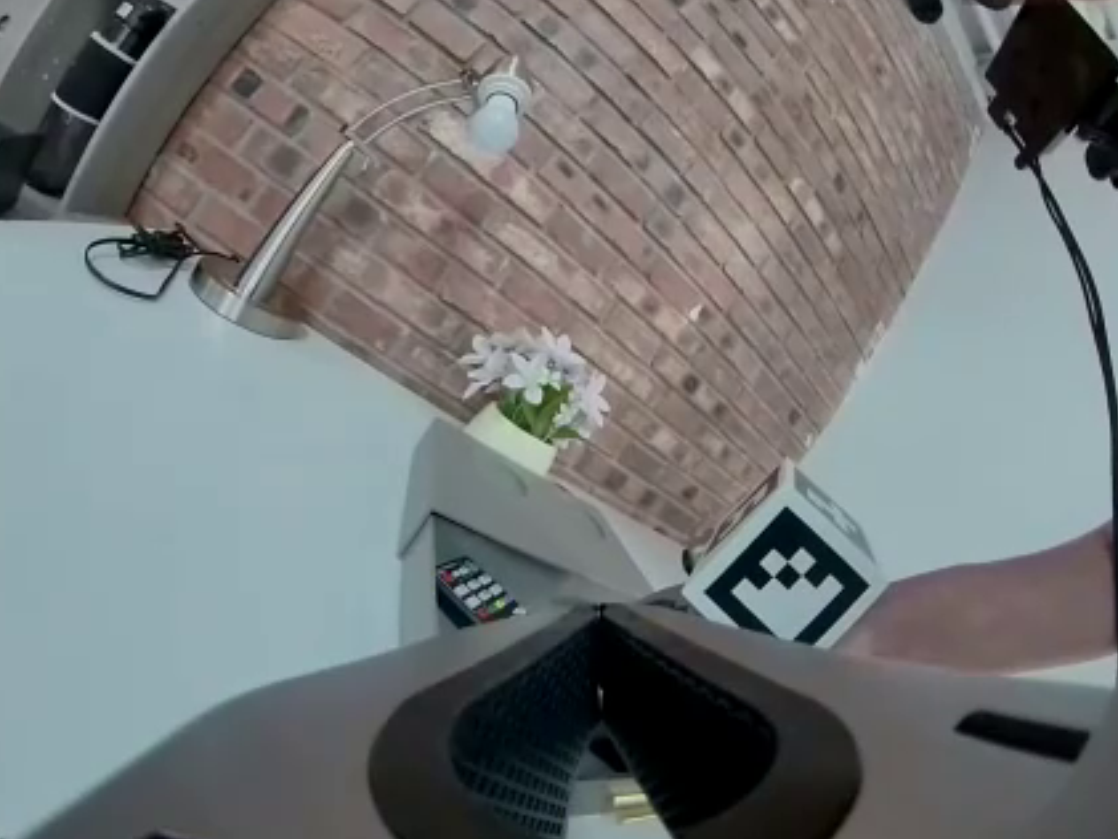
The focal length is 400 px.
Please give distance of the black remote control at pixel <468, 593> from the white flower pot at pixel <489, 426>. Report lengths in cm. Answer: The distance from the black remote control at pixel <468, 593> to the white flower pot at pixel <489, 426> is 28.1 cm.
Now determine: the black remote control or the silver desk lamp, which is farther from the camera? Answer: Ranking the black remote control and the silver desk lamp by depth, the farther comes out as the silver desk lamp.
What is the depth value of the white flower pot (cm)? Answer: The distance from the camera to the white flower pot is 49.2 cm.
